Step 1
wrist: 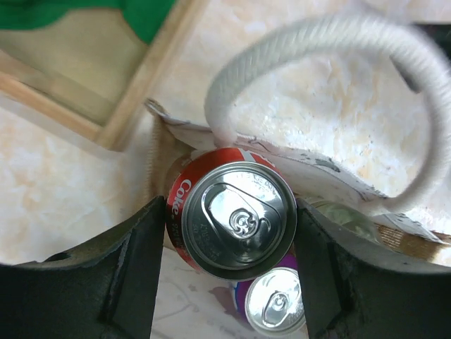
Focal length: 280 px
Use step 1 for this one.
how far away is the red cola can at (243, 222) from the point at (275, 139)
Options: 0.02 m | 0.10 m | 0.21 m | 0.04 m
0.21 m

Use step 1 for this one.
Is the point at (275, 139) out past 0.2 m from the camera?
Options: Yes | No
Yes

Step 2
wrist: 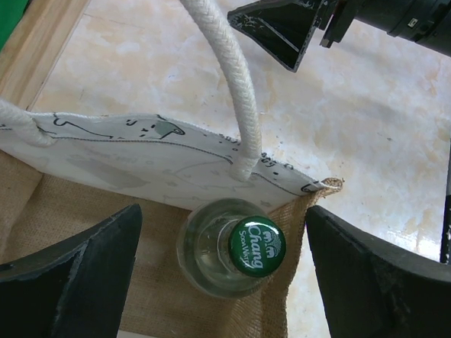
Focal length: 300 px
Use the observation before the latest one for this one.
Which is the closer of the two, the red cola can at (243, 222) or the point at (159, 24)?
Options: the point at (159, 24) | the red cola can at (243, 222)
the red cola can at (243, 222)

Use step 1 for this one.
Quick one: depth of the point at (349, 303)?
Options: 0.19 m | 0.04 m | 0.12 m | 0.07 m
0.07 m

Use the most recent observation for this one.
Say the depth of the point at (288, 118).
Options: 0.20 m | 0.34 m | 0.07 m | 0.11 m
0.34 m

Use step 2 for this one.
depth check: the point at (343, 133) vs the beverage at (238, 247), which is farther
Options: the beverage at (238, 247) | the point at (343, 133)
the point at (343, 133)

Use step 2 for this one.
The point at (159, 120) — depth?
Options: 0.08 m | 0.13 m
0.13 m

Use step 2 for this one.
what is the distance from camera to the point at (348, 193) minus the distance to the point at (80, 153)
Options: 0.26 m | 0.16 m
0.16 m

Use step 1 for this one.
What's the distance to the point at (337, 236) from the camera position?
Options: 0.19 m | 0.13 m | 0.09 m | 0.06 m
0.09 m

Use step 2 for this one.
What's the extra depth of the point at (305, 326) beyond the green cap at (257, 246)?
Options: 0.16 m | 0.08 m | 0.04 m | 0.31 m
0.16 m

